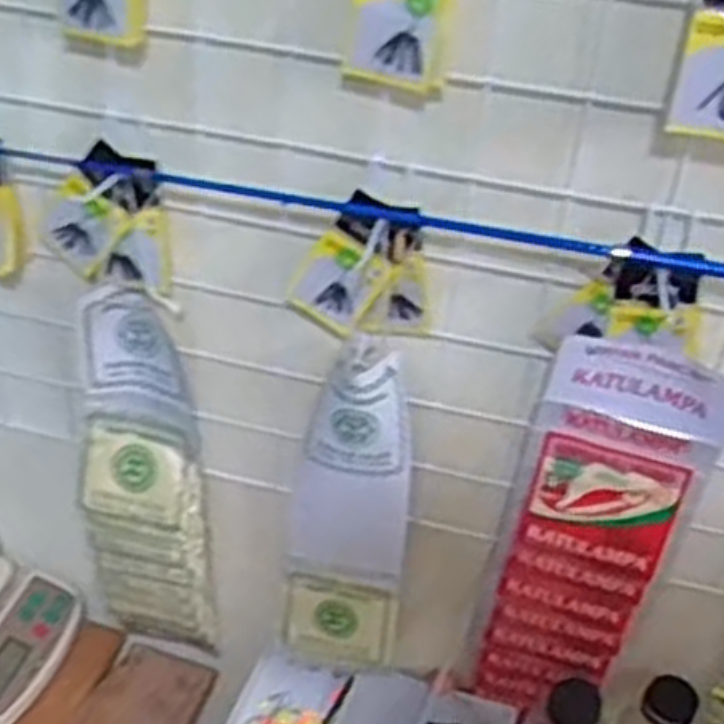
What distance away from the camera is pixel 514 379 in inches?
30.50

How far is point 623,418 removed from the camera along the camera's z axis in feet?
2.480

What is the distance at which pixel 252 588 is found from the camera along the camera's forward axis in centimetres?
99.9

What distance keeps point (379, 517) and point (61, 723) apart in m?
0.332

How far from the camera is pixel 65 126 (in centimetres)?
76.0

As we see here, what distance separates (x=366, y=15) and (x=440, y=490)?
35.4cm

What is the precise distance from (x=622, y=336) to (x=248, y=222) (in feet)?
0.807

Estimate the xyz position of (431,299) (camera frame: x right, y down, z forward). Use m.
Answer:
(0.044, -0.039, 0.760)

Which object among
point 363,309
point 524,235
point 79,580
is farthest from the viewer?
point 79,580

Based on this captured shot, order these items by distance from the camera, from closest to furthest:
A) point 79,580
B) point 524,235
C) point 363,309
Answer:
point 524,235, point 363,309, point 79,580

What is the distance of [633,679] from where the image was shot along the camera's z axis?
901 mm

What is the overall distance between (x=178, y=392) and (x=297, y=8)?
0.993ft

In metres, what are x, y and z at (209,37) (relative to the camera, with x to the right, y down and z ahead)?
(-0.092, -0.191, 0.704)

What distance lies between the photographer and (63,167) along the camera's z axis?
0.758 meters

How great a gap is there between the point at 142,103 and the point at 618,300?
32.1cm

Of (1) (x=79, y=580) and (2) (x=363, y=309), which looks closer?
(2) (x=363, y=309)

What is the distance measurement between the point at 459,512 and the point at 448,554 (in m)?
0.041

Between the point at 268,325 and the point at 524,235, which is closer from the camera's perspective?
the point at 524,235

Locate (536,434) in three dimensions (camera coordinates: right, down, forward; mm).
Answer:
(118, 50, 787)

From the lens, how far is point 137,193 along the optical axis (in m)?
0.753

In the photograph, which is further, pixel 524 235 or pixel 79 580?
pixel 79 580

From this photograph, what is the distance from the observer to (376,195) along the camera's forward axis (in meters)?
0.727

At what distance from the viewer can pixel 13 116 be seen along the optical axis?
0.764 metres
